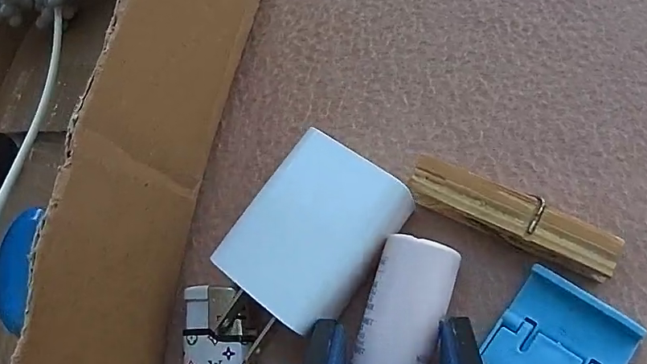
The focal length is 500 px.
Can I get the width of the wooden clothespin at (518, 219) in inches? Answer in JSON.
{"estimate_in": 0.5}
Range to the pale pink tube at (402, 332) in inches? Answer in JSON.
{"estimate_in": 4.4}
How much length does the wooden clothespin at (518, 219) have in inches? Answer in JSON.
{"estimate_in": 2.3}
Please estimate how far the white box at (309, 243) lies from the wooden clothespin at (518, 219). (Unit: inches) Answer in JSON.
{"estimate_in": 2.1}
I'd like the distance from the camera to the white box at (309, 243). (Unit: inches) Answer in JSON.
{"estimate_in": 4.8}
